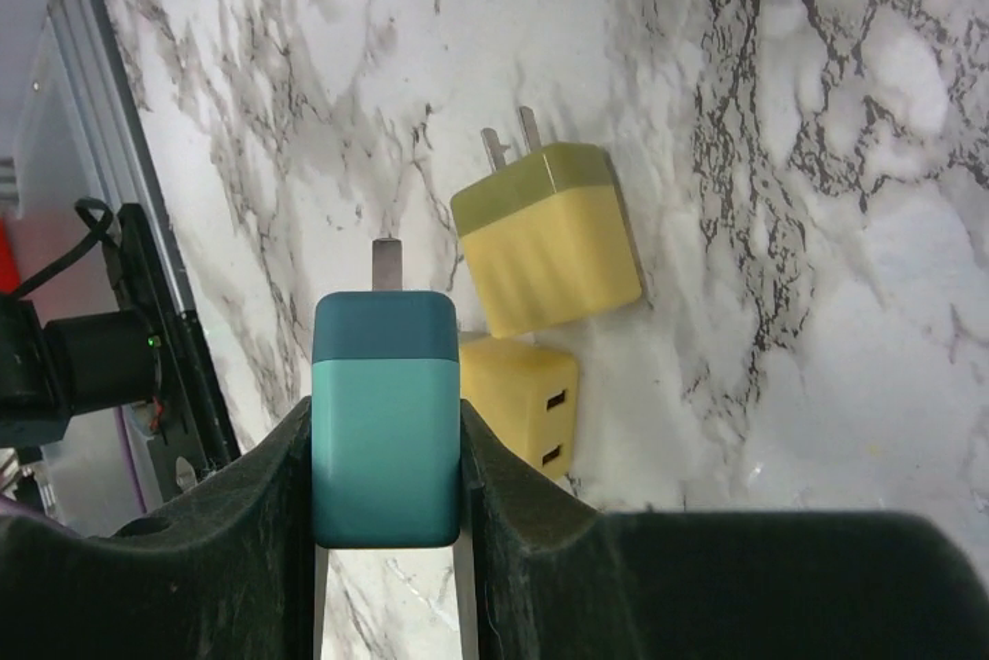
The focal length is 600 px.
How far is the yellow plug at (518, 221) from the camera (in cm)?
16.3
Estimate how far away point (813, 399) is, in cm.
14.0
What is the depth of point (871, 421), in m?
0.13
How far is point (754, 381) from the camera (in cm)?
14.8
